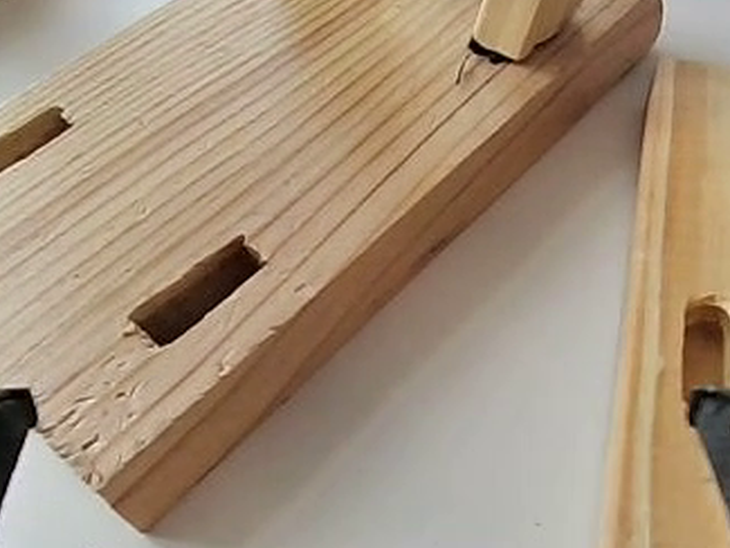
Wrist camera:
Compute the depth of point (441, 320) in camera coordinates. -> Depth: 18.4 centimeters.
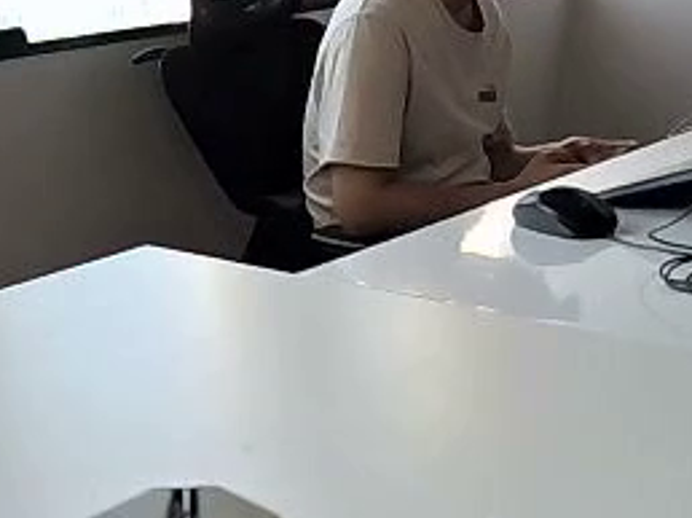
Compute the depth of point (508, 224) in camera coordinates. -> Depth: 81.0 centimeters.
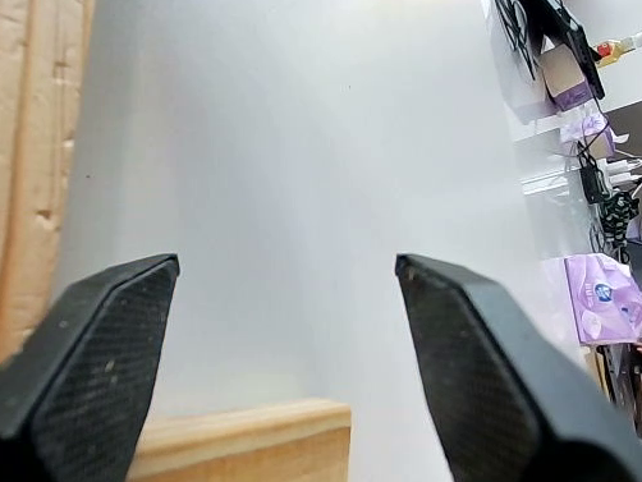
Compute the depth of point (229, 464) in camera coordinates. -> Depth: 10.1 centimeters.
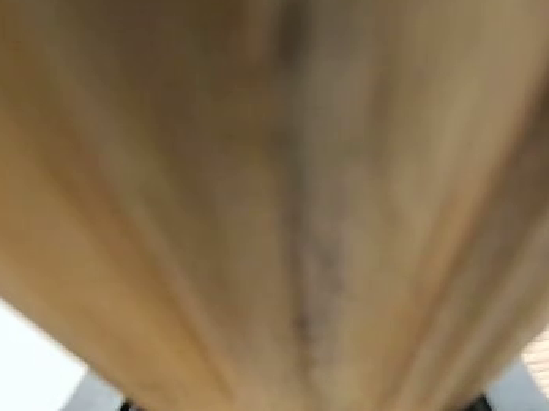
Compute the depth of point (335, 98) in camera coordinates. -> Depth: 3.8 centimeters.
